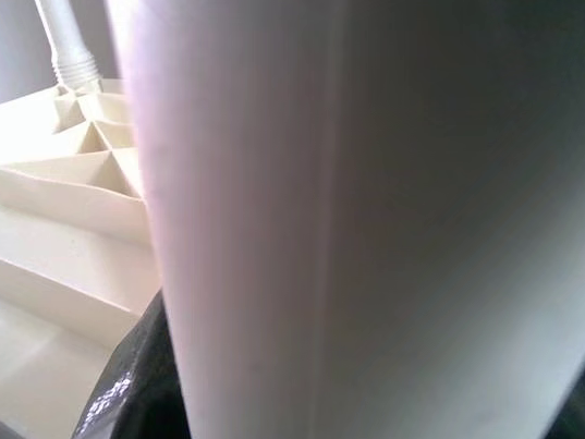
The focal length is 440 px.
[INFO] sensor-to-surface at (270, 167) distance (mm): 48
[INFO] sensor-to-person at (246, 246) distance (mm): Not visible
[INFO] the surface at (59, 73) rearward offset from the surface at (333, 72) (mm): 369
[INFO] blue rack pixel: Blue rack not found
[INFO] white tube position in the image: (365, 222)
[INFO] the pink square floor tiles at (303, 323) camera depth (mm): Can't see any pink square floor tiles
